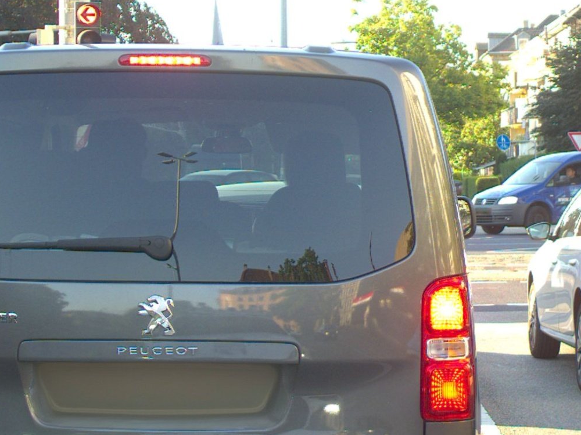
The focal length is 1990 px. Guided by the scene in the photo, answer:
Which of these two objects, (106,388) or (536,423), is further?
(536,423)

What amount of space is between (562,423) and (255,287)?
715 centimetres

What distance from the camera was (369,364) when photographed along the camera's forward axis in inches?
216

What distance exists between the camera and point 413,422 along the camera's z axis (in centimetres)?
553

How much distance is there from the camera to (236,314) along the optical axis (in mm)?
5497

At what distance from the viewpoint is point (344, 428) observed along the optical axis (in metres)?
5.52

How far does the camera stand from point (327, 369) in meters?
5.44

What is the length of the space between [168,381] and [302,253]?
52cm

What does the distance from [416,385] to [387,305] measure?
0.23 m

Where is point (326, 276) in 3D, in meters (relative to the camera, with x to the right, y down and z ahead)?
(0.10, 0.16, 5.49)

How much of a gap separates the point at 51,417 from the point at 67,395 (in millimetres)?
74

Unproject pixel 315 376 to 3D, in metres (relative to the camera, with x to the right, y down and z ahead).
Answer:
(0.07, 0.43, 5.48)

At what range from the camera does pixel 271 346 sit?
5.48 m

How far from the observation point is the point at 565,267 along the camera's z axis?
15067 millimetres

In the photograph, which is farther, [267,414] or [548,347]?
[548,347]

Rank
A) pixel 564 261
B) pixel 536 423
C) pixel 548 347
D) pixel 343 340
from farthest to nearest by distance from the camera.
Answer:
pixel 548 347
pixel 564 261
pixel 536 423
pixel 343 340

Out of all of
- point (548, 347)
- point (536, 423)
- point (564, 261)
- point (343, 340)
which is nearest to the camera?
point (343, 340)

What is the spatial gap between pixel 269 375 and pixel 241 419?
194mm

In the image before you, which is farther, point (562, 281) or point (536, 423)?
point (562, 281)

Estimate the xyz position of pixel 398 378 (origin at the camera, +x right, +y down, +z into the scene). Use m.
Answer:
(0.30, 0.44, 5.50)

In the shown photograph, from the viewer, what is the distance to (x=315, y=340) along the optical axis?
5499 mm

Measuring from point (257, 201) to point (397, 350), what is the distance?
22.4 inches

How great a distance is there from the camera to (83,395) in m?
5.58
